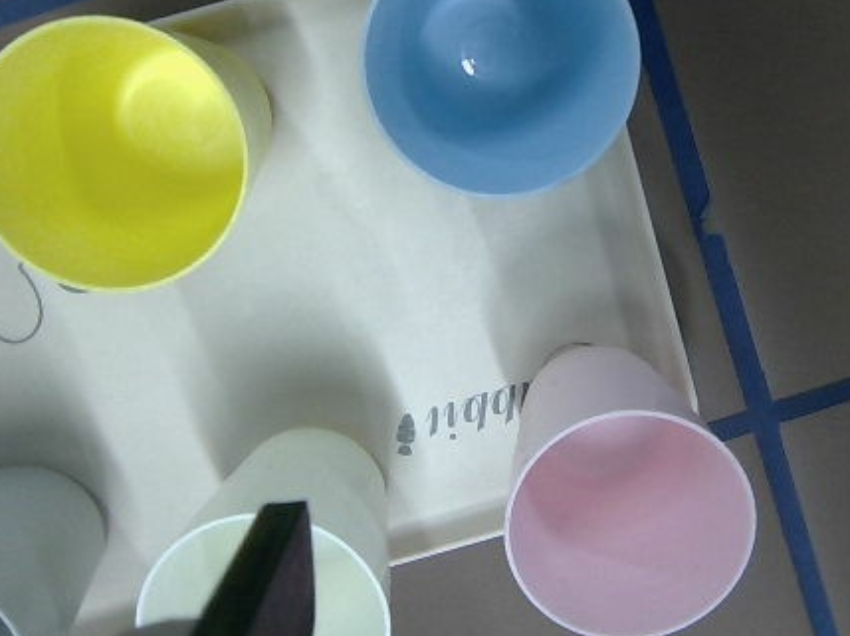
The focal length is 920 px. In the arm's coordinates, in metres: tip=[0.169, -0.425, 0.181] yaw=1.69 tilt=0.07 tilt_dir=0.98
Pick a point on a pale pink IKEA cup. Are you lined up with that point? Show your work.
Pale pink IKEA cup: at (631, 516)
Spot straight below the gripper: (525, 261)
Offset right in the image ≈ 0.036 m
Offset up in the image ≈ -0.090 m
Image right, in the arm's axes = (cos(yaw), sin(yaw)) = (cos(1.69), sin(1.69)) = (-0.119, 0.993)
Image up, in the arm's axes = (-sin(yaw), cos(yaw)) = (-0.993, -0.119)
Move = offset right × image right + offset up × image up = 0.036 × (-0.119, 0.993) + (-0.090) × (-0.993, -0.119) = (0.085, 0.046) m
Goal = tip + move = (0.169, -0.425) + (0.085, 0.046) = (0.254, -0.379) m
Length of the move = √(0.085² + 0.046²) = 0.097 m
Lined up (within 0.02 m)? 0.097 ≥ 0.02, so no
